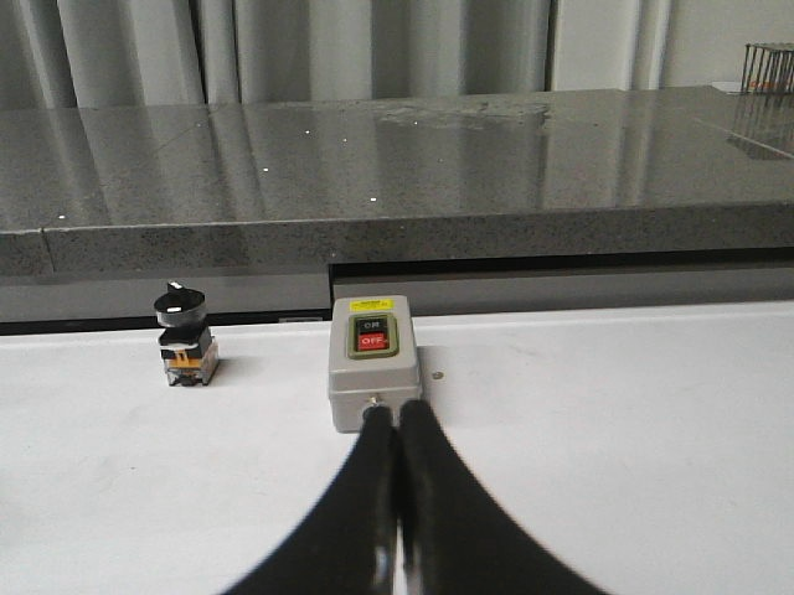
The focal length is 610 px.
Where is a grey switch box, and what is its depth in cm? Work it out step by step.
Position in the image: (372, 378)
Endpoints: (328, 366), (418, 359)
Size in pixels = sqrt((418 - 328)**2 + (366 - 359)**2) = 90 px
Actual size ~ 5.7 cm
Distance from the camera = focal length * actual size / size in pixels = 610 * 5.7 / 90 = 38.6 cm
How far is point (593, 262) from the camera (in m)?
0.535
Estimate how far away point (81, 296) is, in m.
0.525
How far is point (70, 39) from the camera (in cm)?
100.2
